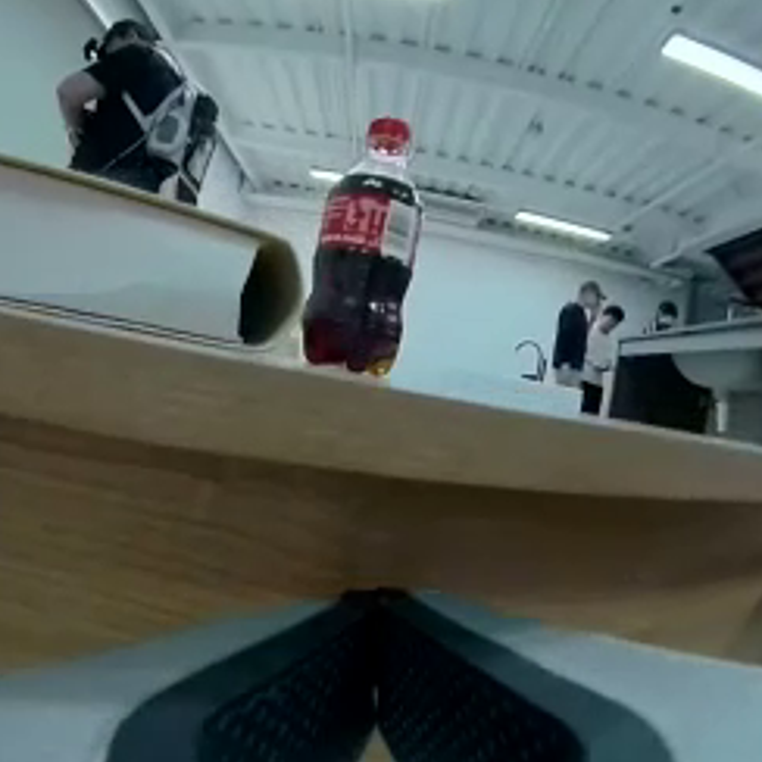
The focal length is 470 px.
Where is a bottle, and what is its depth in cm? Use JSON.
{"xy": [360, 254], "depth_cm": 24.9}
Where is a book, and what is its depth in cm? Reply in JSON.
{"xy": [67, 242], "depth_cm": 12.4}
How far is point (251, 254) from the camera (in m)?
0.154
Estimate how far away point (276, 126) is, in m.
4.863
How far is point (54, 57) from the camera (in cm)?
228.1
